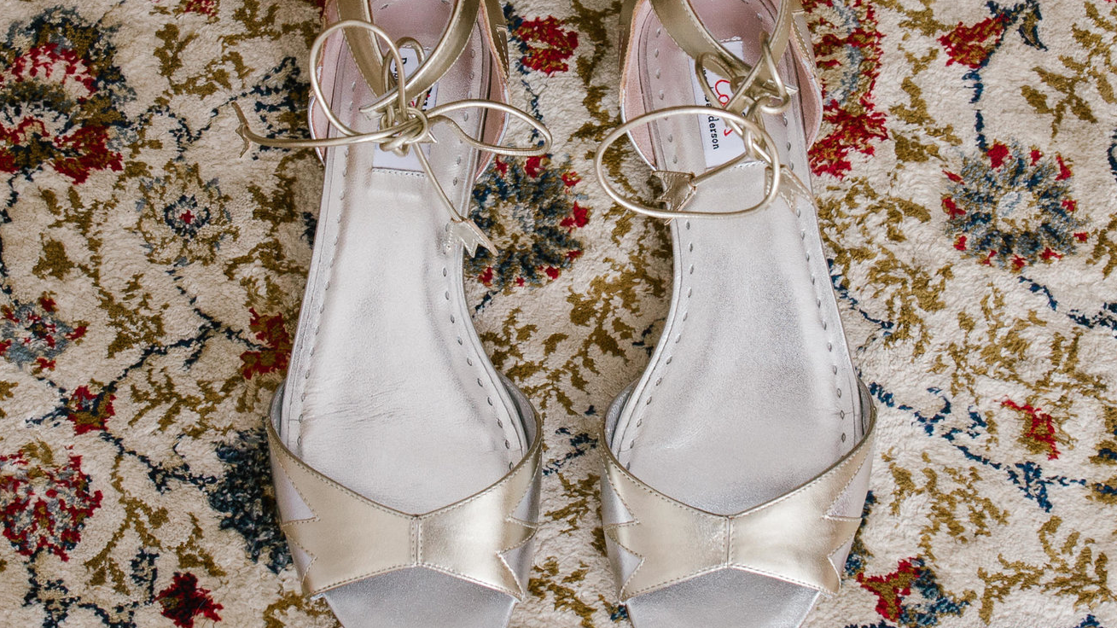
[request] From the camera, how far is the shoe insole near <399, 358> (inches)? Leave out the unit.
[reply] 17
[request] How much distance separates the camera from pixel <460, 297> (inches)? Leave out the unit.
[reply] 17
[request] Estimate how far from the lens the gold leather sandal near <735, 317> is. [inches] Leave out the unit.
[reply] 17
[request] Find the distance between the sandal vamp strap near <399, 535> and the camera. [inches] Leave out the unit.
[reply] 16
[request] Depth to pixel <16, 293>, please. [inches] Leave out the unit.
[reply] 18
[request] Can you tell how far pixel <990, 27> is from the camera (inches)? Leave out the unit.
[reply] 18
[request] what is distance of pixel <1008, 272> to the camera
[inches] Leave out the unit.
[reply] 18
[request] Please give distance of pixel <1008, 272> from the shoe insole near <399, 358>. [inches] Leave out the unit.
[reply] 8
